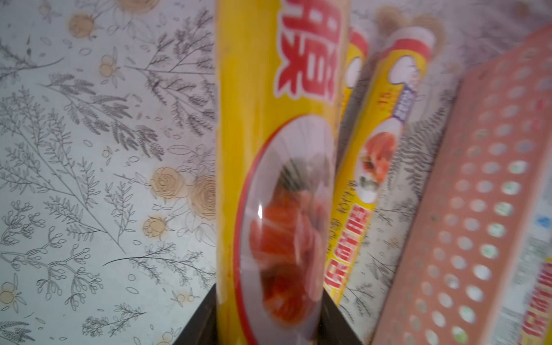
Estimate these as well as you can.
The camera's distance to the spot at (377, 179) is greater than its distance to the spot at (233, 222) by 3.6 inches.
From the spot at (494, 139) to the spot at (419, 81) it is 2.9 inches.
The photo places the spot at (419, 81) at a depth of 6.2 inches.
